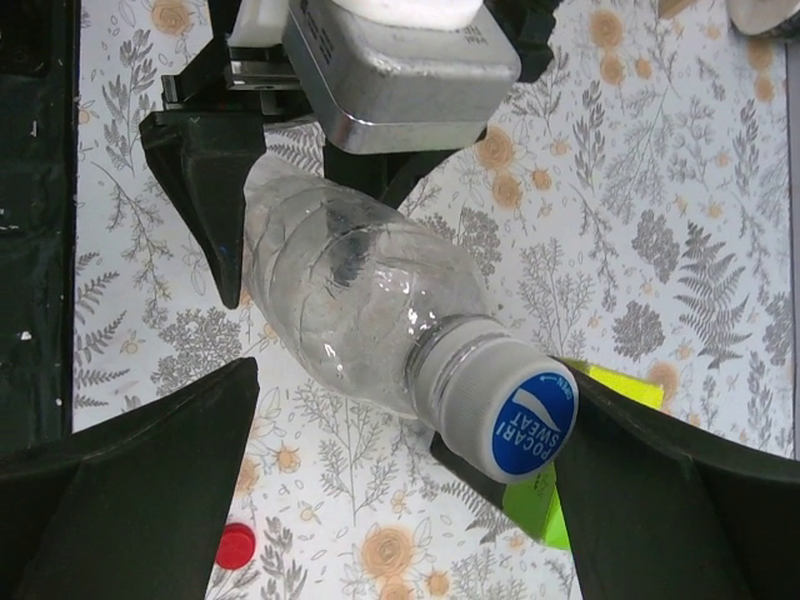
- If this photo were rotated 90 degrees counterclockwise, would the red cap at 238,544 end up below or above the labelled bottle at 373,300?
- Below.
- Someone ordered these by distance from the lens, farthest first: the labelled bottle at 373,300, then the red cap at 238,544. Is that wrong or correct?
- Wrong.
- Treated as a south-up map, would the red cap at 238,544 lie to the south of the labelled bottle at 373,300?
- No.
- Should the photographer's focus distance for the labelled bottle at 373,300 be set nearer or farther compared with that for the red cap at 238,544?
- Nearer.
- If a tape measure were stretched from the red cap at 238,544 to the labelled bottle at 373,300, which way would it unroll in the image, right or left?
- Right.
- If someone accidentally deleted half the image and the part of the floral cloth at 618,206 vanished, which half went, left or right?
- Right.
